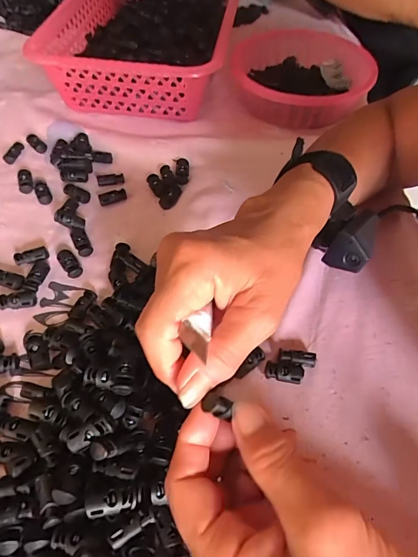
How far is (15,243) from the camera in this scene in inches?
13.47

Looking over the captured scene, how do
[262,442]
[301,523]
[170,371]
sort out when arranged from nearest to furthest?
1. [301,523]
2. [262,442]
3. [170,371]

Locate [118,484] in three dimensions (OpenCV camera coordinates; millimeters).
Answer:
(-52, 118, 214)

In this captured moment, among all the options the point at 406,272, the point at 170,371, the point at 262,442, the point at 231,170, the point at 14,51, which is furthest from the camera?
the point at 14,51

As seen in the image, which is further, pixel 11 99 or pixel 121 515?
pixel 11 99

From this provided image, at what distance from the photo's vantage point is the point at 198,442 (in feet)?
0.617

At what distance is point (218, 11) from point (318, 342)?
0.484 meters

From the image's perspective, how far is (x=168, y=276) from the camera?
0.191 meters

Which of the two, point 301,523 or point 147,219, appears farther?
point 147,219

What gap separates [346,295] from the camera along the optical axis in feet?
1.044

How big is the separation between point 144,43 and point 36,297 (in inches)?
13.93

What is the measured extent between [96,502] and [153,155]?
32.5 cm

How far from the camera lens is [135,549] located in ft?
0.651

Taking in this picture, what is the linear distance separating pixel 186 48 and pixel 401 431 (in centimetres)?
46.4

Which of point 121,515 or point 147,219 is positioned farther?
point 147,219

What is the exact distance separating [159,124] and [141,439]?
35.5 centimetres

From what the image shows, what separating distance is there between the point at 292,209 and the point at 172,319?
0.116 metres

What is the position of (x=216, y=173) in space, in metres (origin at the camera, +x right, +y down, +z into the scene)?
(0.008, -0.111, 0.393)

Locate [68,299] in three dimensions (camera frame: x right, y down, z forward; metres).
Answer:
(-0.117, 0.018, 0.311)

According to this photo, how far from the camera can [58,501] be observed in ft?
0.676

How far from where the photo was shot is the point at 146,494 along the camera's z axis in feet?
0.714

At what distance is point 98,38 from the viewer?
492 millimetres

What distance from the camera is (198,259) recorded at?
18.9cm
